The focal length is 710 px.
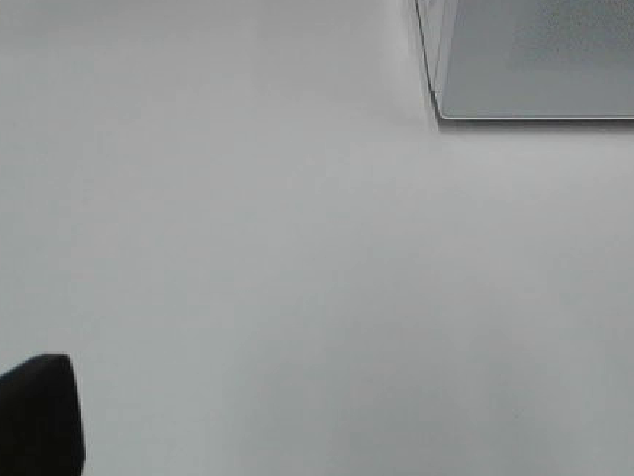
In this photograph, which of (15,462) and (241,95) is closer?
(15,462)

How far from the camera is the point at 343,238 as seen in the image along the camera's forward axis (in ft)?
1.481

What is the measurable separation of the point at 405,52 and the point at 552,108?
136mm

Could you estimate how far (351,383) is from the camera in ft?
1.254

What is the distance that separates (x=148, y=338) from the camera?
1.326 ft

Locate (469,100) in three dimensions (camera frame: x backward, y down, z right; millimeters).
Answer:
(-495, -96, 107)

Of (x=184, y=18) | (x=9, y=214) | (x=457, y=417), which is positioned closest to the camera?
(x=457, y=417)

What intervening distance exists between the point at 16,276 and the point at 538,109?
0.360 meters

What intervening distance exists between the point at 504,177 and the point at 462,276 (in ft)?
0.300

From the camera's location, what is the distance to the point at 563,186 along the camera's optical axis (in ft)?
1.552

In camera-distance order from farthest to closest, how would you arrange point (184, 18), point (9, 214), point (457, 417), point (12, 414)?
1. point (184, 18)
2. point (9, 214)
3. point (457, 417)
4. point (12, 414)

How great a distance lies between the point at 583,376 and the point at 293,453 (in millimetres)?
161

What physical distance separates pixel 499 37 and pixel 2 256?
338 mm

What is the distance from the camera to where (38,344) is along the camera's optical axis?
1.322 ft

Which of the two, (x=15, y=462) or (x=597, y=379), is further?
(x=597, y=379)

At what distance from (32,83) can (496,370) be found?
40.4 cm

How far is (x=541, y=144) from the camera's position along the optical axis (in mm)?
500

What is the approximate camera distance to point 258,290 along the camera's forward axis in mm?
425

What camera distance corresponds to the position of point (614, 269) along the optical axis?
1.395ft

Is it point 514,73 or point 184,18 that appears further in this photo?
point 184,18

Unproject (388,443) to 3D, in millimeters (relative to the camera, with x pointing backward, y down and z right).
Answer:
(-359, 102, 36)

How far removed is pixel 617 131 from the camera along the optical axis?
1.671 ft

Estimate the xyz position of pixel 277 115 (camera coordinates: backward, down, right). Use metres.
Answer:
(-0.531, -0.091, -0.029)
